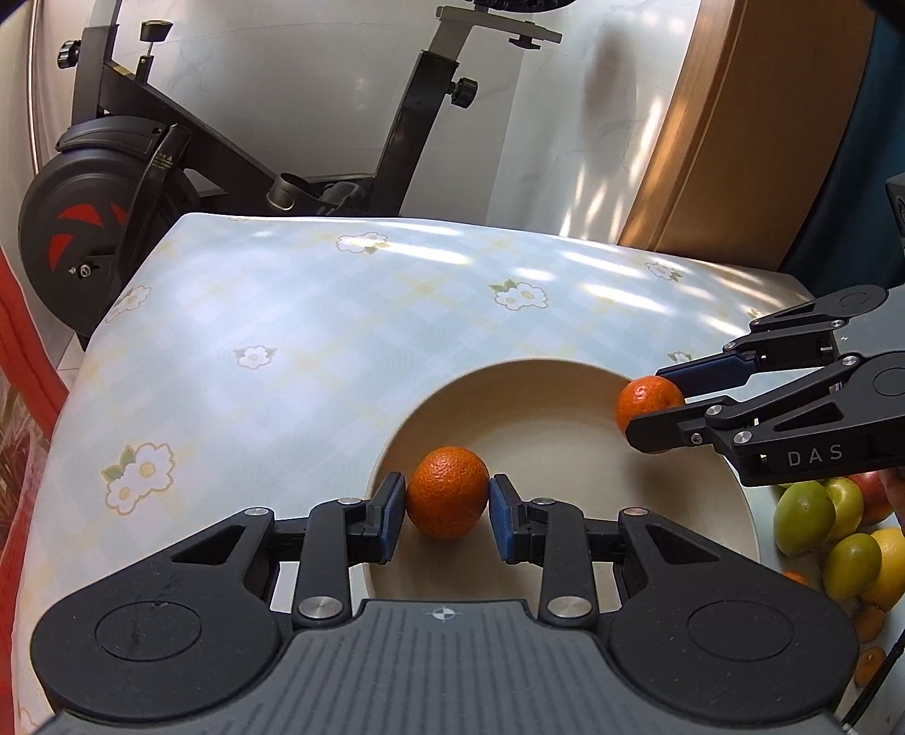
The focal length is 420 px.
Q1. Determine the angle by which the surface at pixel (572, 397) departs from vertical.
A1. 38 degrees

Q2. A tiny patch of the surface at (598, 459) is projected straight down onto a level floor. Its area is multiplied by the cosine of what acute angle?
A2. 2 degrees

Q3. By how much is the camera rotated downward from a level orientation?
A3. 45 degrees

